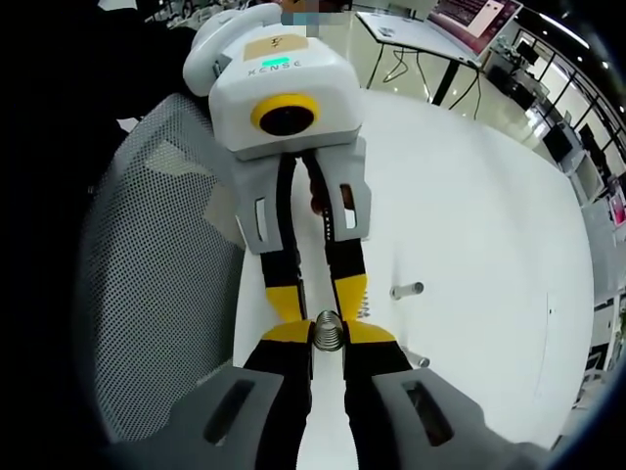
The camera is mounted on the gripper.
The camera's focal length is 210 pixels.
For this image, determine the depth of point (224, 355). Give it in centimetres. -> Approx. 22.3 cm
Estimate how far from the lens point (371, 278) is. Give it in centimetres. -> Approx. 23.5 cm
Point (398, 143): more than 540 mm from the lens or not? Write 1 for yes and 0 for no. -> 0
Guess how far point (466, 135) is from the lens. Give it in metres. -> Approx. 0.344 m
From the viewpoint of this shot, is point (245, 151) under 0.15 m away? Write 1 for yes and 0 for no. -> 1
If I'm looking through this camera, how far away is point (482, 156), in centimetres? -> Approx. 32.5 cm
